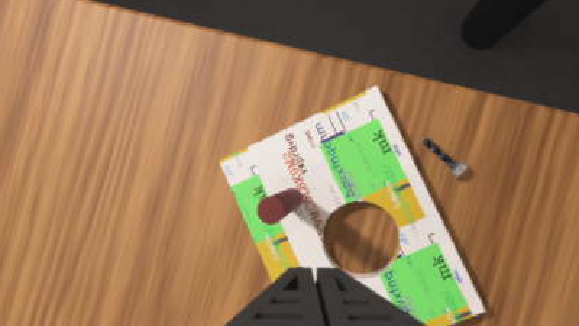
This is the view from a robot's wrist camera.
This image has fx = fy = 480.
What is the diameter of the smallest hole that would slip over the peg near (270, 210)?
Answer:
10 mm.
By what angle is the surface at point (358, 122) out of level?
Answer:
0°.
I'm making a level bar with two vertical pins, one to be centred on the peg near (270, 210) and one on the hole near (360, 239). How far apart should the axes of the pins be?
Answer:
36 mm.
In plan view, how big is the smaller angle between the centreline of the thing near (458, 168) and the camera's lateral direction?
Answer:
42°.
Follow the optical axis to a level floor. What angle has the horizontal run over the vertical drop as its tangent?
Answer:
8°.
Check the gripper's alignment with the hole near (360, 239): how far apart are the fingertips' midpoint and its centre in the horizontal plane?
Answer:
13 mm.
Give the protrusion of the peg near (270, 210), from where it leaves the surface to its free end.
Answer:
55 mm.
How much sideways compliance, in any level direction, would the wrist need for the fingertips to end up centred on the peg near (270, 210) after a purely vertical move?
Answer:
23 mm.
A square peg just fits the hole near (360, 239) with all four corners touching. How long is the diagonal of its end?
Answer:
35 mm.
